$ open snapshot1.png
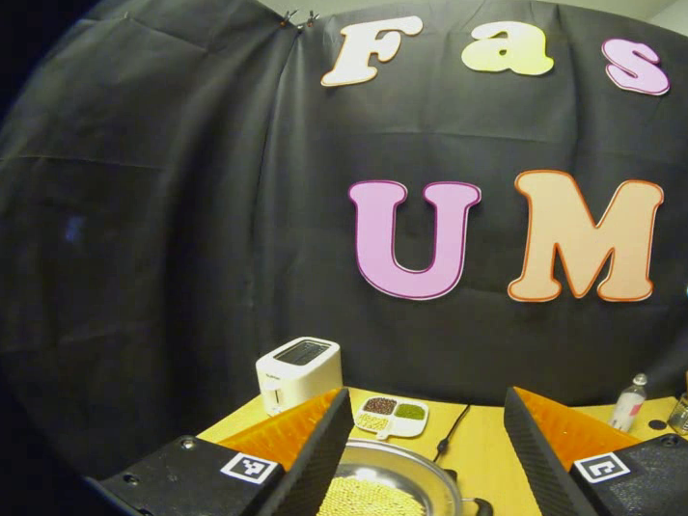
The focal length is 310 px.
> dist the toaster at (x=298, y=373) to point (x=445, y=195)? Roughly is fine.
50 cm
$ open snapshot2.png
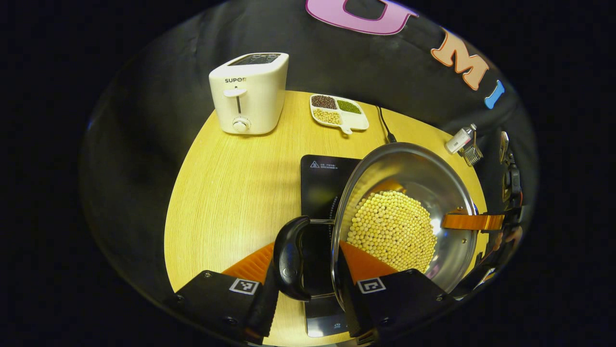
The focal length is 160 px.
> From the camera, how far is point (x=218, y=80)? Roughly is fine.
16 cm
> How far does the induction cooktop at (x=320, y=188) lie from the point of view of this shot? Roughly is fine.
21 cm
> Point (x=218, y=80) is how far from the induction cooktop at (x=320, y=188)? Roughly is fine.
25 cm
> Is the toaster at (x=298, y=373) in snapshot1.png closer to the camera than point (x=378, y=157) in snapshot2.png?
no
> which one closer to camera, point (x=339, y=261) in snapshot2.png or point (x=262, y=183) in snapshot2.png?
point (x=339, y=261) in snapshot2.png
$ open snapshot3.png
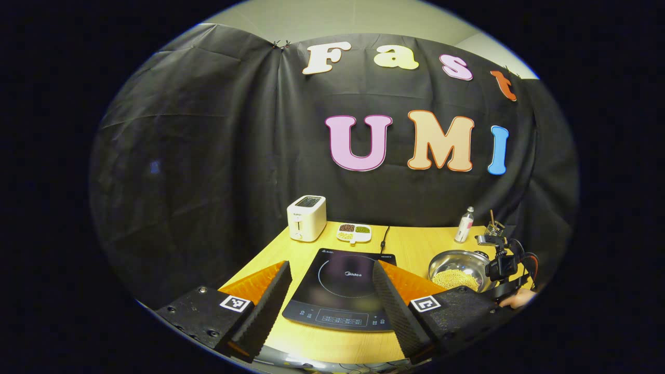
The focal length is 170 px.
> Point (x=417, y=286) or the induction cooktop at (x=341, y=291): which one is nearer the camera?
point (x=417, y=286)
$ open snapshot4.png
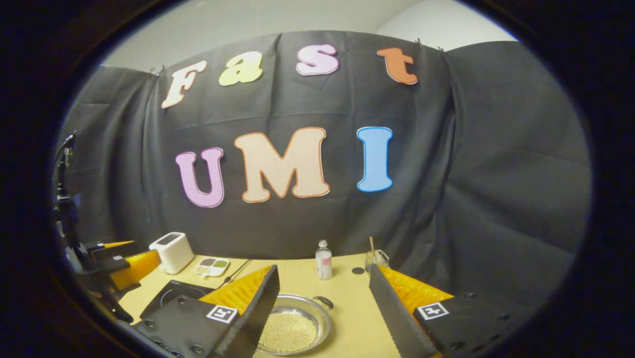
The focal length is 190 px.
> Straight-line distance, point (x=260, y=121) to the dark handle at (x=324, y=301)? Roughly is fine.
79 cm
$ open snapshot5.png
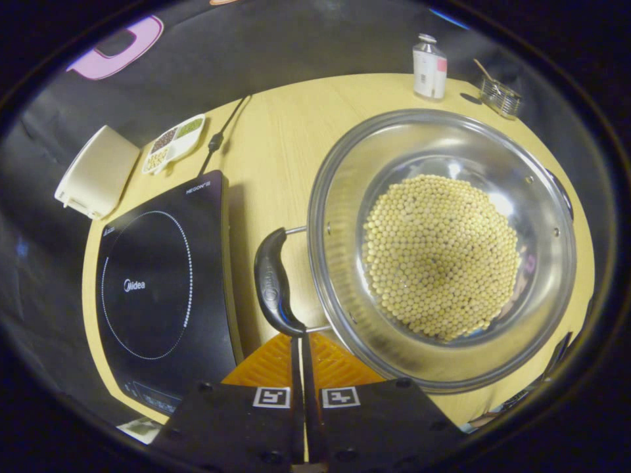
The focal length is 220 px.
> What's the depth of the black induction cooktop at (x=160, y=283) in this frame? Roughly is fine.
17 cm
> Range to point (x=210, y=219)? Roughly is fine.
19 cm
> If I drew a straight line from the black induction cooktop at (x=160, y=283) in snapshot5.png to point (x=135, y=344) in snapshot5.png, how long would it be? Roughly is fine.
10 cm
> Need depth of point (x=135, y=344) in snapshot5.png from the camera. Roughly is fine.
14 cm
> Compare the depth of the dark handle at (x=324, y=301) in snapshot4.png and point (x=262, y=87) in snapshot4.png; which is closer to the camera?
the dark handle at (x=324, y=301) in snapshot4.png
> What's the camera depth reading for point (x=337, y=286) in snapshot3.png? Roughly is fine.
36 cm
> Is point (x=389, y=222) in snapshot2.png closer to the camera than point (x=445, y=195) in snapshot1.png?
yes
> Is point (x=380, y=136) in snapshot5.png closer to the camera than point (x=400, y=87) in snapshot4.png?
yes
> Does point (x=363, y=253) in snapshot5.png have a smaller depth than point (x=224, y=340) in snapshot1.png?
yes
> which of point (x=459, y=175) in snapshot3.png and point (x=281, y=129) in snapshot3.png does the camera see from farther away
point (x=281, y=129) in snapshot3.png
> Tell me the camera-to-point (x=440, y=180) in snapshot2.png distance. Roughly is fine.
17 cm
